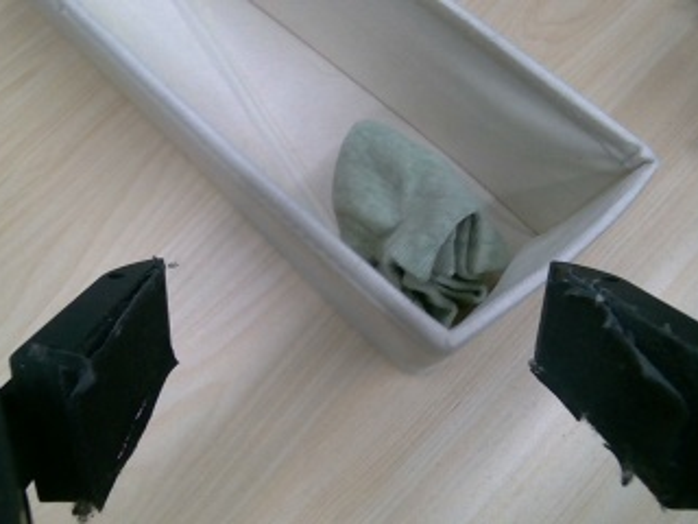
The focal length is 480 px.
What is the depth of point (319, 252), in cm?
16.3
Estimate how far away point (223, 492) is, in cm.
23.7
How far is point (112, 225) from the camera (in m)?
0.283
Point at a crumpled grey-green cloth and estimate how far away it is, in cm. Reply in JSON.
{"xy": [417, 221], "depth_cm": 17.2}
